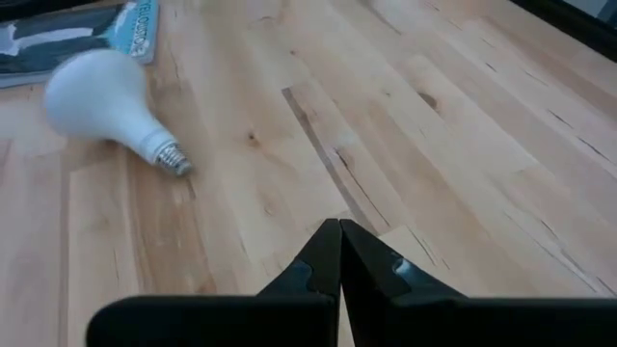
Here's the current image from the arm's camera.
**Question:** The point located at (67, 39) closer than the surface at (582, 173)?
**Answer:** No.

**Question:** Please compare the surface at (548, 176) and the surface at (599, 97) and say which is nearer to the camera. Reply in plain English.
**Answer:** It looks like the surface at (548, 176) is nearer.

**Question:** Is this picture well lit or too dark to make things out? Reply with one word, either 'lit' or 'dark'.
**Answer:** Lit

**Question:** Depth reading at the surface at (428, 206)? Reply in plain English.
**Answer:** 25.7 cm or so.

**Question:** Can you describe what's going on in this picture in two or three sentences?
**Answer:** A white lightbulb with a metal screw base lies on its side on a light wooden surface made of joined planks. Behind it, at the top left, is part of a flat item with blue and dark areas. The black fingers of a gripper are visible at the bottom.

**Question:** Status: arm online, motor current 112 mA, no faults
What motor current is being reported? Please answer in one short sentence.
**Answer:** The reported motor current is 112 mA.

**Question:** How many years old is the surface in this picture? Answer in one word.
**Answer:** Unknown

**Question:** Camera distance of the lightbulb located at (106, 101)? Reply in plain English.
**Answer:** The lightbulb located at (106, 101) sits about 26.5 cm away.

